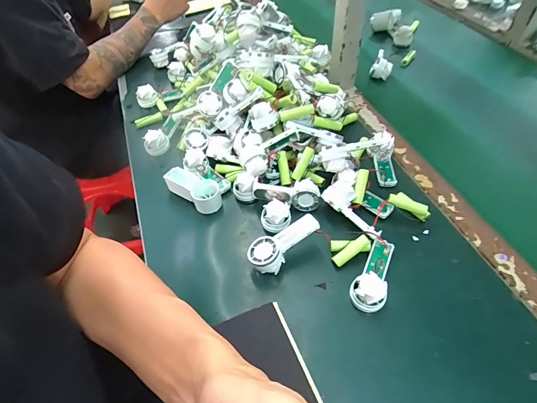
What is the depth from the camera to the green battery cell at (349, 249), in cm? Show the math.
Edges: (333, 261), (370, 240)
Actual size across the line of sight ~ 5.4 cm
Apparent size = sqrt((370 - 333)**2 + (261 - 240)**2) = 43 px
Focal length ~ 330 px
Distance = focal length * actual size / apparent size = 330 * 5.4 / 43 = 41.4 cm
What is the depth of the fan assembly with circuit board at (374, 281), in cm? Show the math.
Edges: (385, 241), (362, 311)
Actual size across the line of sight ~ 8.7 cm
Apparent size = sqrt((385 - 362)**2 + (311 - 241)**2) = 74 px
Distance = focal length * actual size / apparent size = 330 * 8.7 / 74 = 38.8 cm
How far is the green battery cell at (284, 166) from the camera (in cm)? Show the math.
Edges: (280, 150), (286, 185)
Actual size across the line of sight ~ 5.2 cm
Apparent size = sqrt((286 - 280)**2 + (185 - 150)**2) = 36 px
Distance = focal length * actual size / apparent size = 330 * 5.2 / 36 = 47.7 cm
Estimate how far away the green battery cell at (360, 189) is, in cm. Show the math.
Edges: (364, 168), (357, 204)
Actual size across the line of sight ~ 5.0 cm
Apparent size = sqrt((364 - 357)**2 + (204 - 168)**2) = 37 px
Distance = focal length * actual size / apparent size = 330 * 5.0 / 37 = 44.6 cm
